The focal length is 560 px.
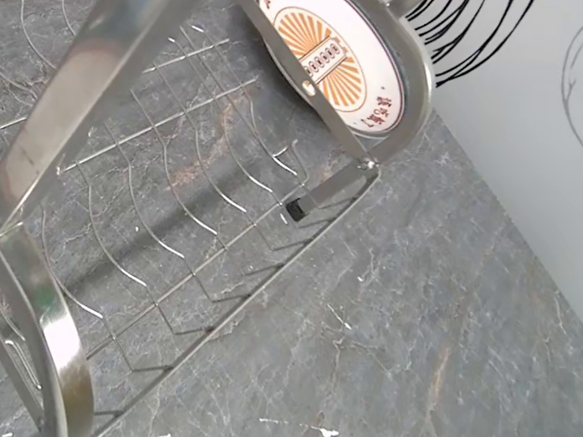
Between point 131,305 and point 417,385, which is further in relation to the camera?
point 417,385

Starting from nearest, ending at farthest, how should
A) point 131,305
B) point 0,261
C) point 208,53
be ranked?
1. point 0,261
2. point 131,305
3. point 208,53

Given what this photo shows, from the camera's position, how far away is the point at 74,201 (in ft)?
1.128

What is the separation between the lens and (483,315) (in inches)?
24.42

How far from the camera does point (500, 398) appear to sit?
0.579 meters

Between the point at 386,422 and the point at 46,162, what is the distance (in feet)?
1.287

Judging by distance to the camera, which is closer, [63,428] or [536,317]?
[63,428]

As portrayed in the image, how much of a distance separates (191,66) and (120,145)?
0.124 meters

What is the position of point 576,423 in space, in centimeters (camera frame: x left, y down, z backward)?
(-23.8, 17.1, -64.5)

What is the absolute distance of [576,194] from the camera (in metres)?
0.767

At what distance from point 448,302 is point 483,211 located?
0.160m

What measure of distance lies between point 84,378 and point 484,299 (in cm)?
52.5

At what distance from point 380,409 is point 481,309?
0.194 metres

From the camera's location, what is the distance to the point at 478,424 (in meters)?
0.540

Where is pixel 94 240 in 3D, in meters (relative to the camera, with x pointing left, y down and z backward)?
(0.125, 0.014, -0.344)

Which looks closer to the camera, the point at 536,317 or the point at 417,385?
the point at 417,385

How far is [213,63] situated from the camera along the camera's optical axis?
0.504 m

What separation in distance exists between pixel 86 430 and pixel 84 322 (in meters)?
0.160

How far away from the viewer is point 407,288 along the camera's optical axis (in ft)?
1.830

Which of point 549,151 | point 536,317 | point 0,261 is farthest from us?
point 549,151

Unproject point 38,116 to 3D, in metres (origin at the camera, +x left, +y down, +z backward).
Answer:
(0.056, -0.021, -0.116)

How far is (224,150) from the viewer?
1.531ft

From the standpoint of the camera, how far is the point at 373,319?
0.507 m
